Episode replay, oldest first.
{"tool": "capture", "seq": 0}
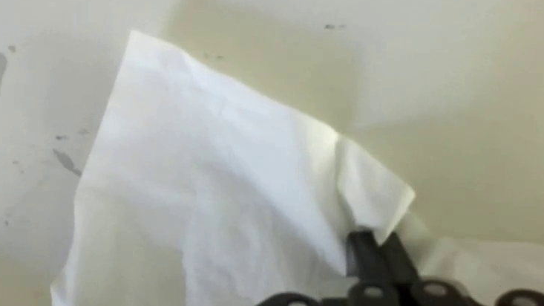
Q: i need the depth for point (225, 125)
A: about 16.0 centimetres
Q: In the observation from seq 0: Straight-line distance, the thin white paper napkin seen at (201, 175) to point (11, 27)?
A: about 7.5 centimetres
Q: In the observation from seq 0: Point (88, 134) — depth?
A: about 17.2 centimetres
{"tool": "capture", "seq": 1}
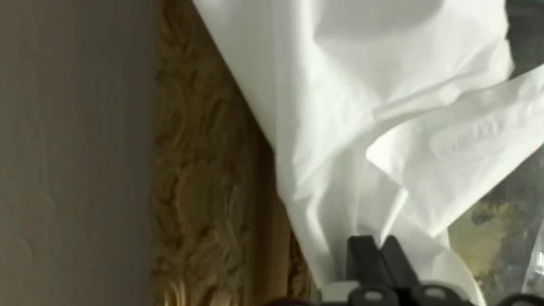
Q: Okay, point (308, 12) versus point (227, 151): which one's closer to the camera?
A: point (308, 12)
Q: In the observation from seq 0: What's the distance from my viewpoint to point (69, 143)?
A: about 17.3 centimetres
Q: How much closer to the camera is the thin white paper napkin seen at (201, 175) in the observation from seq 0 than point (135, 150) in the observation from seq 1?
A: 4.7 centimetres
